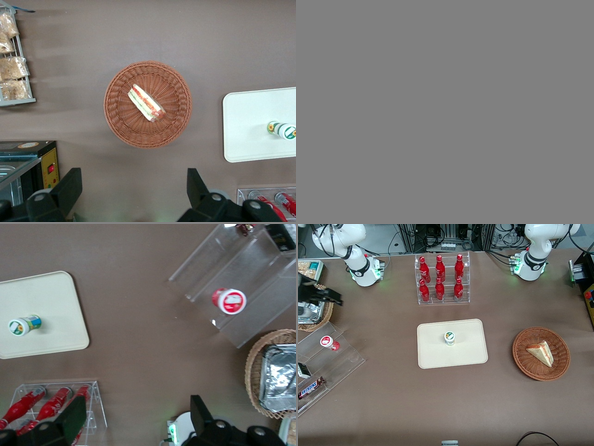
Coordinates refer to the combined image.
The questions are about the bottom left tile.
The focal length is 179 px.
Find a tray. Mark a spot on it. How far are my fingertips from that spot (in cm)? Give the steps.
Where the fingertips would meet: pixel (138, 396), depth ≈ 15.5 cm
Tray: pixel (51, 312), depth ≈ 60.7 cm
Forward = object depth − fingertip depth = 60.7 − 15.5 = 45.2 cm
Right of the fingertips ≈ -32.8 cm
Down from the fingertips ≈ -13.1 cm
Total distance = √(forward² + right² + down²) = √(45.2² + (-32.8)² + (-13.1)²) = 57.4 cm
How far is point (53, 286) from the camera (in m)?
0.58
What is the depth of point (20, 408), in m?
0.57
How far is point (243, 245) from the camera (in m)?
0.50
